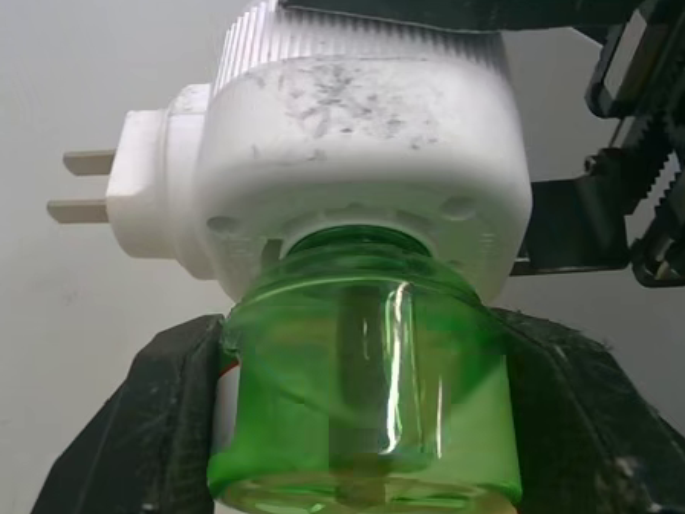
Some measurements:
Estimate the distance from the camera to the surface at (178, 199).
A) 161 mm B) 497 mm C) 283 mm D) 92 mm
D
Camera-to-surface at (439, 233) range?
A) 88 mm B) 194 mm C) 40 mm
A
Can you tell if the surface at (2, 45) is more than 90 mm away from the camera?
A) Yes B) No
A
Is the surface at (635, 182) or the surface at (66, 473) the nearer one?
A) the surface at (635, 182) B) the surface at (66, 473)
B
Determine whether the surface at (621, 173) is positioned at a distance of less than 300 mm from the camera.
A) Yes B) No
A
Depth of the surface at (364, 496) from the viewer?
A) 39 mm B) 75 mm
B
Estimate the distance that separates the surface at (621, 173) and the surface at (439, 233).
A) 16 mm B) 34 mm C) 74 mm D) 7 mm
C
